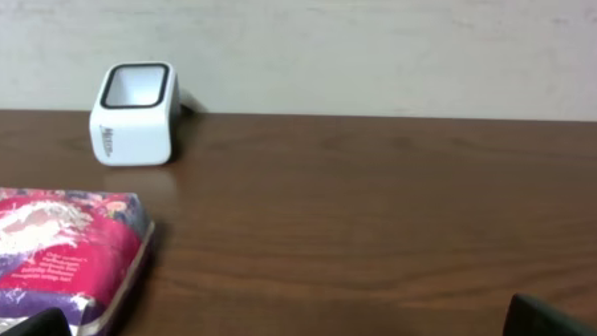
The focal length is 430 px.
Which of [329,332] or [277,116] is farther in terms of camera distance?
[277,116]

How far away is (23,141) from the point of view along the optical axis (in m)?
0.540

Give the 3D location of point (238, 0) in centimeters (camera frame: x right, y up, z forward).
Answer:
(-7.6, 20.9, 54.3)

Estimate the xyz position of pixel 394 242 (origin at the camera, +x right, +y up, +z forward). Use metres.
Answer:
(0.083, -0.064, 0.374)

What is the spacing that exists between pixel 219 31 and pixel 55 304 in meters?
0.414

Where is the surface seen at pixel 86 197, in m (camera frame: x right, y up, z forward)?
(-0.165, -0.023, 0.327)

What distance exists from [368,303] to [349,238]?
74mm

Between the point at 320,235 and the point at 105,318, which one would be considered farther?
the point at 320,235

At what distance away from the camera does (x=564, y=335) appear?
2.99 inches

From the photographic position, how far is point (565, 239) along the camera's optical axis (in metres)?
0.378

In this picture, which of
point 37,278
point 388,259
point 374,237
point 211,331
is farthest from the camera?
point 374,237

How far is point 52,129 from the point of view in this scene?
1.878ft

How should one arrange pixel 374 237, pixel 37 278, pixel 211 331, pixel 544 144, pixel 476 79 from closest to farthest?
pixel 37 278 < pixel 211 331 < pixel 374 237 < pixel 544 144 < pixel 476 79

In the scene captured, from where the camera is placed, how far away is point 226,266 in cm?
34.5

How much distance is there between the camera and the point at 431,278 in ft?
1.101

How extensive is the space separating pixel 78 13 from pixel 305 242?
443mm

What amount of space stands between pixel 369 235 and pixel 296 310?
0.350 feet

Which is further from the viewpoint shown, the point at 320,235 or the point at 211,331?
the point at 320,235

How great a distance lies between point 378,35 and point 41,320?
0.533 metres

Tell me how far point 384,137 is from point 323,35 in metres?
0.152

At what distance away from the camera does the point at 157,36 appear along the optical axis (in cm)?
57.2

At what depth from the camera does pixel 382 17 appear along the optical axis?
0.544 m

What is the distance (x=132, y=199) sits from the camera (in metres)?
0.322
